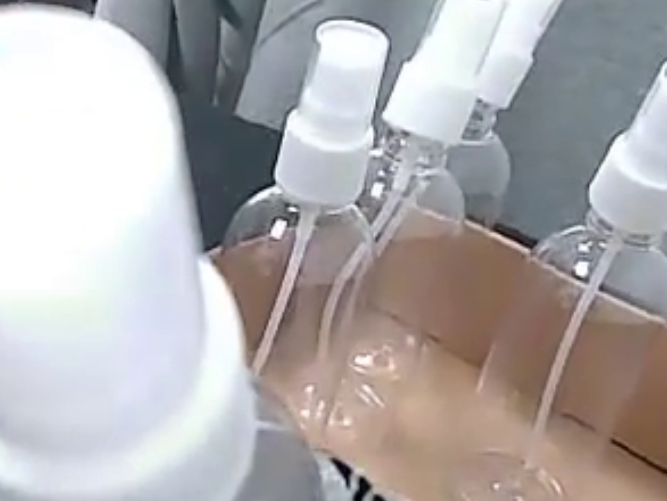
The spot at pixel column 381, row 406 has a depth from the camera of 347 millimeters.
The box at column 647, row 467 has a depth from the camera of 355 millimeters.
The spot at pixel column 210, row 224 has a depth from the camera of 439 millimeters.
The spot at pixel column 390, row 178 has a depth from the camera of 291 millimeters.
